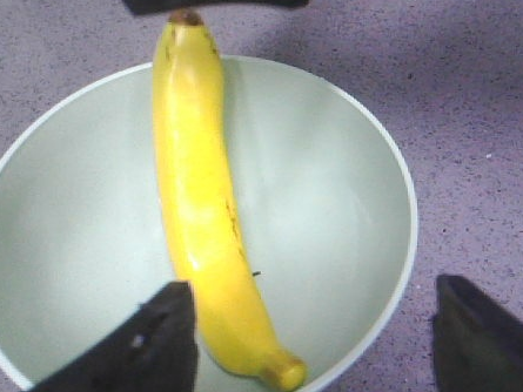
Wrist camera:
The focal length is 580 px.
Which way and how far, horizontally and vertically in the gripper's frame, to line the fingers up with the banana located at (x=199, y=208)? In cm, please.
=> left 5.4; down 4.1
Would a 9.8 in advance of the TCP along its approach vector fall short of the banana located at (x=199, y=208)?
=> Nope.
